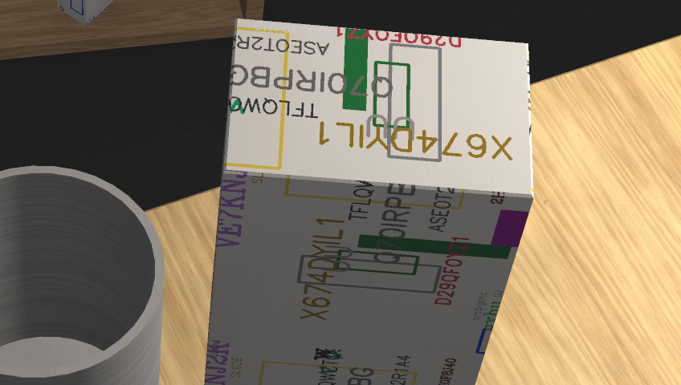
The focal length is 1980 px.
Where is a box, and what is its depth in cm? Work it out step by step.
Location: (366, 205)
Endpoints: (219, 201), (523, 227)
Apparent size = sqrt((523 - 219)^2 + (227 - 201)^2) = 305 px
Physical size: about 9.6 cm
Depth = focal length * physical size / apparent size = 1980 * 9.6 / 305 = 62.3 cm
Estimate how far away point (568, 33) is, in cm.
205.4
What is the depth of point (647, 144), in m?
0.83
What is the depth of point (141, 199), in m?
1.88
